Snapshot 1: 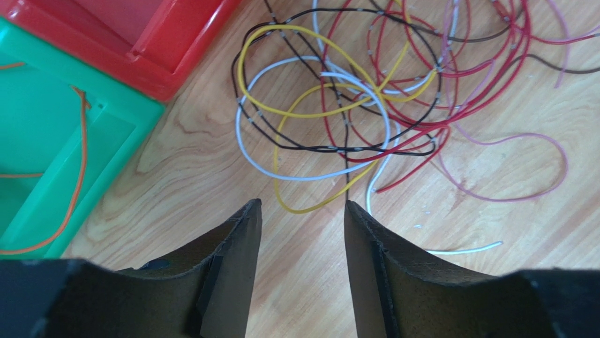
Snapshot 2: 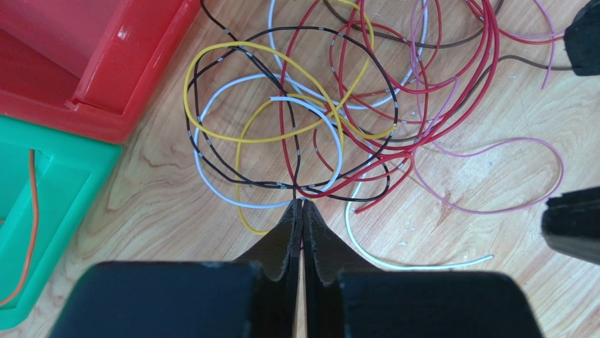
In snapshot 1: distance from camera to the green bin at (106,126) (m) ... 0.145
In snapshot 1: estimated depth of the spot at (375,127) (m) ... 0.194
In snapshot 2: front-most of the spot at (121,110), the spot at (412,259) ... spot at (121,110)
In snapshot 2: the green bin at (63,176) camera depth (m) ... 0.142
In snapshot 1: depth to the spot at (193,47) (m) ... 0.152
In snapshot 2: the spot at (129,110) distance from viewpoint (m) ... 0.145
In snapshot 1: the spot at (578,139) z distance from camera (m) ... 0.202
